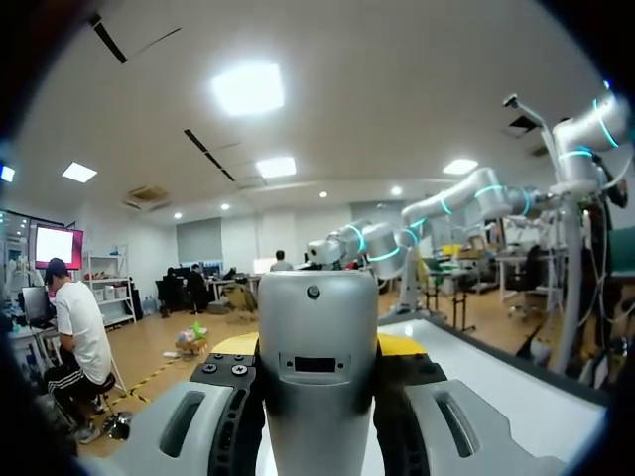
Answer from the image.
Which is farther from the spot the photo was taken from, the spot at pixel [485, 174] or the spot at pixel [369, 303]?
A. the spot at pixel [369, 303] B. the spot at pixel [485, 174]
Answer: B
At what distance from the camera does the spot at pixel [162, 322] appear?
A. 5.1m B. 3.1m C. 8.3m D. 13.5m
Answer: B
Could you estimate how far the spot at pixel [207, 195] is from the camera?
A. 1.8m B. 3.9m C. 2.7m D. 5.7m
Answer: B
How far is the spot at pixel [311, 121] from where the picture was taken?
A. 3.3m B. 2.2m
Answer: B
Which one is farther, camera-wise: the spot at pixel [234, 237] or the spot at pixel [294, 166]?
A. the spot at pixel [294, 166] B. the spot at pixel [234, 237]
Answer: B
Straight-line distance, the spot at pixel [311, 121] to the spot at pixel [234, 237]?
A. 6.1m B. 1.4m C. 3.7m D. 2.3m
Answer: C
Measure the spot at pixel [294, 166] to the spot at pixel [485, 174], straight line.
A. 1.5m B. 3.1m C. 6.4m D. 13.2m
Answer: B
